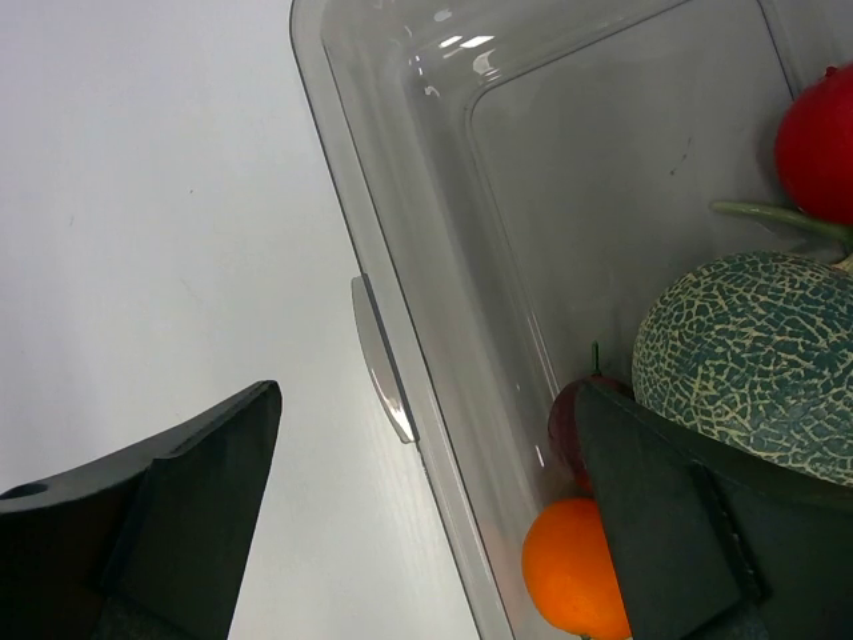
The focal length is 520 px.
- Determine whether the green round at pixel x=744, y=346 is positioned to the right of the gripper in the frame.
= yes
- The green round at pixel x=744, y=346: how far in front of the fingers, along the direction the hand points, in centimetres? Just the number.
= 4.2
